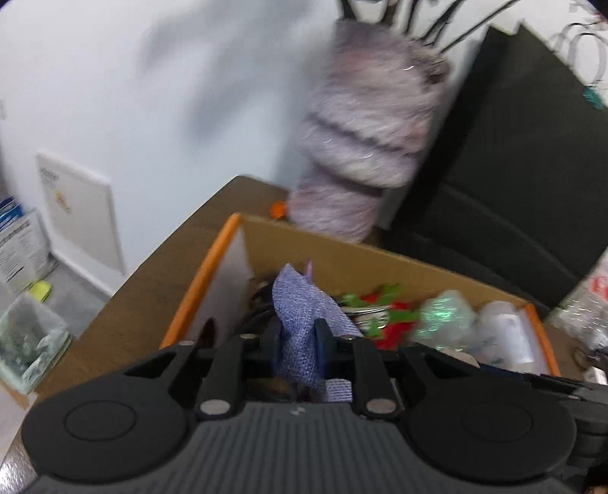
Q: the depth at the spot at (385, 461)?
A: 0.041 m
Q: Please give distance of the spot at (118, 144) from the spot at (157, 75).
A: 0.181 m
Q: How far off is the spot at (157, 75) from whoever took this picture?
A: 0.349 m
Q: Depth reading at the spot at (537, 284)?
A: 0.256 m
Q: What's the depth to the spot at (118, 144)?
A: 0.452 m
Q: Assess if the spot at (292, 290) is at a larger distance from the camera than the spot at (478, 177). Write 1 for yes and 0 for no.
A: 0
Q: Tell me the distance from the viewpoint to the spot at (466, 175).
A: 0.228 m
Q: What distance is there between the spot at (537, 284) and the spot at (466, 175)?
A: 0.175 m
